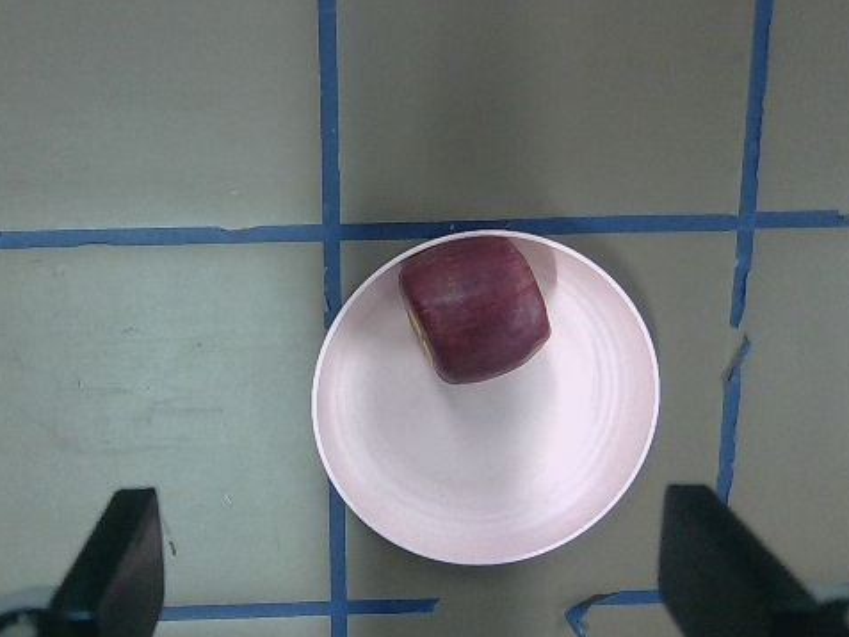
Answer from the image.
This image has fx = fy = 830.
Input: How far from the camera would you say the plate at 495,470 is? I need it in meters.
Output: 0.505 m.
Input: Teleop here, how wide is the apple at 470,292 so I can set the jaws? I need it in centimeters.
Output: 6.6 cm.
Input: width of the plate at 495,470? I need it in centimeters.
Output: 19.7 cm.
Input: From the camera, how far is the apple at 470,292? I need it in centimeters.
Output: 40.9 cm.
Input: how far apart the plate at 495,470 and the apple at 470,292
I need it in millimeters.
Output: 146 mm.
